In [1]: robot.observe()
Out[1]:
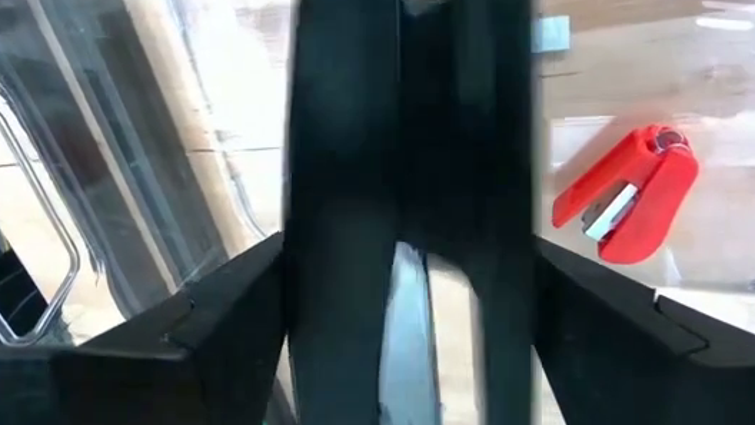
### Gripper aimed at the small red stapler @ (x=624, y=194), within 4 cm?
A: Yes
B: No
B

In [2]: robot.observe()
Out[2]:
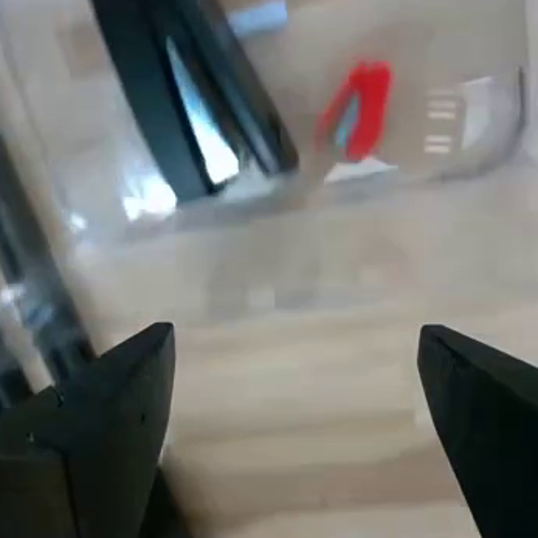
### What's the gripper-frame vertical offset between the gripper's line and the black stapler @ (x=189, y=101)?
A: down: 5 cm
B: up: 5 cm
B

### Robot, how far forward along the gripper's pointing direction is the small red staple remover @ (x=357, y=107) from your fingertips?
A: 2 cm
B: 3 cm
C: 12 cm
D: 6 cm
C

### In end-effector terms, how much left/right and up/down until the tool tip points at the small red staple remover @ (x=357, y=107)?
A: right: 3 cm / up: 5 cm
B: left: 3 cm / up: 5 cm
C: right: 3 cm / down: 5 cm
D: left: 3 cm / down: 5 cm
A

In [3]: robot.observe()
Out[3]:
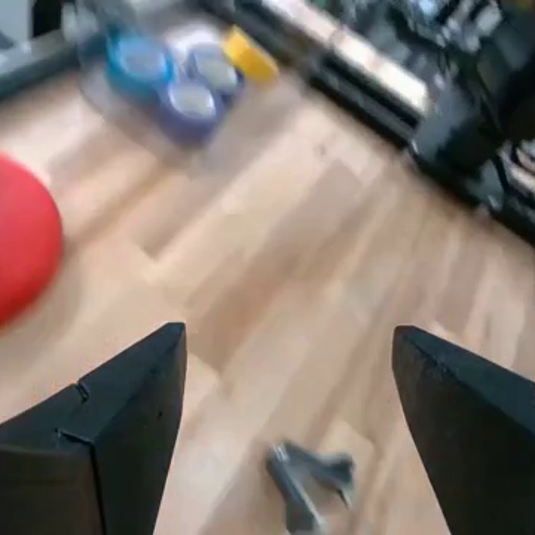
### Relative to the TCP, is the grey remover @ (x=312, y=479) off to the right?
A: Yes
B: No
A

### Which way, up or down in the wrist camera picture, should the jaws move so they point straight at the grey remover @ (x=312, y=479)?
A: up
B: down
B

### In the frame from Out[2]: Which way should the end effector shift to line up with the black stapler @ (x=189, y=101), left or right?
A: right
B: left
B

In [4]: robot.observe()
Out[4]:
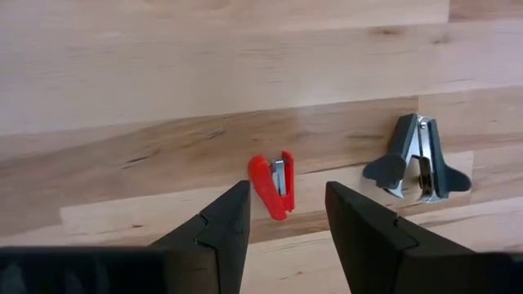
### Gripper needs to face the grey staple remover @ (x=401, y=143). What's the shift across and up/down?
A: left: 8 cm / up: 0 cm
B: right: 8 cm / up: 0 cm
B

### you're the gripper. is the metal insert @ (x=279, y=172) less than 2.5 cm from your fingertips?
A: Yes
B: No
B

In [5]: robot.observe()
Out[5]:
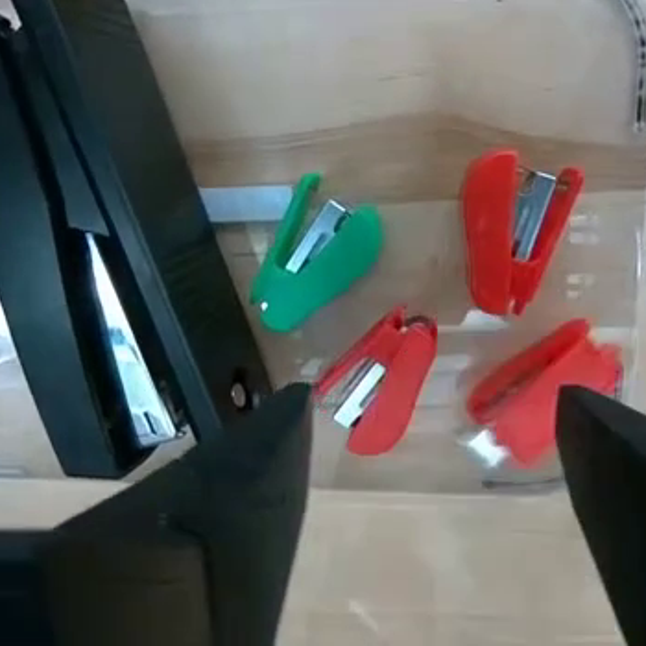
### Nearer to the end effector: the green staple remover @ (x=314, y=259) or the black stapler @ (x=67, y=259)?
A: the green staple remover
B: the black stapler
A

